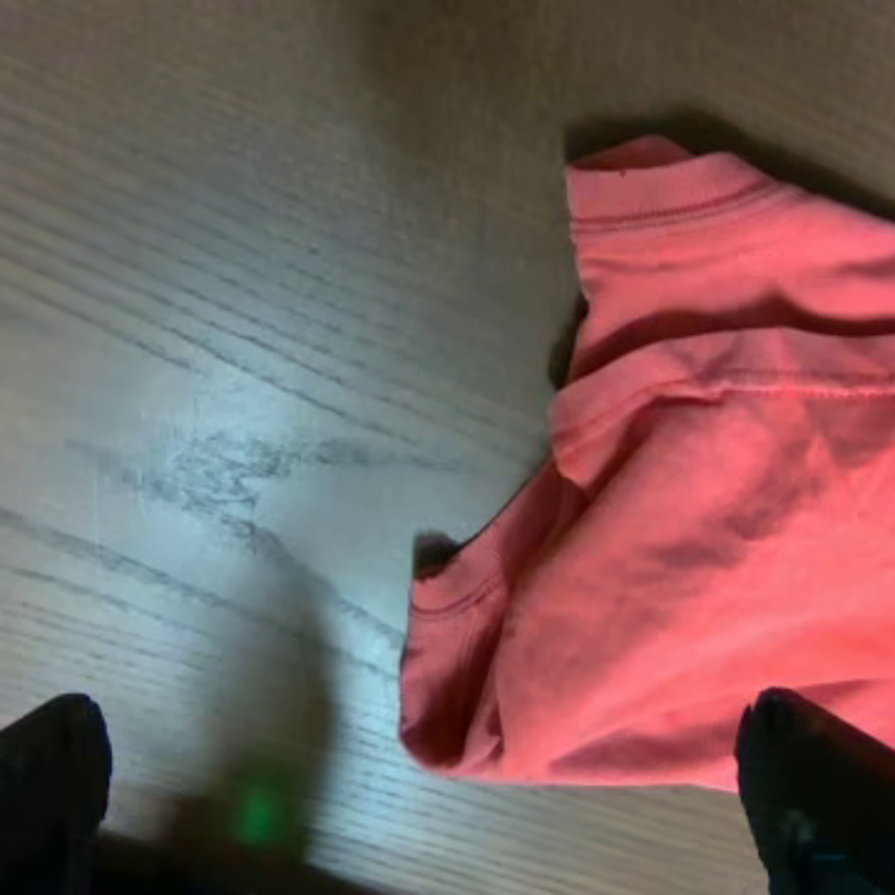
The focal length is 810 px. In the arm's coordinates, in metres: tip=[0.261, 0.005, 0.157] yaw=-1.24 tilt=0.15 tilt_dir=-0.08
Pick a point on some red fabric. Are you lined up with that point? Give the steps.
Red fabric: at (863, 483)
Going straight down, the gripper lands at: (391, 384)
Gap right in the picture ~ 0.145 m
Gap up in the picture ~ -0.025 m
Picture right, in the arm's axes = (cos(yaw), sin(yaw)) = (cos(-1.24), sin(-1.24)) = (0.325, -0.946)
Picture up, in the arm's axes = (-sin(yaw), cos(yaw)) = (0.946, 0.325)
Move = gap right * picture right + gap up * picture up = 0.145 * (0.325, -0.946) + (-0.025) * (0.946, 0.325) = (0.023, -0.145) m
Goal = tip + move = (0.261, 0.005) + (0.023, -0.145) = (0.284, -0.140) m
Length of the move = sqrt(0.023**2 + (-0.145)**2) = 0.147 m
Lined up (within 0.02 m)? 0.147 >= 0.02, so no
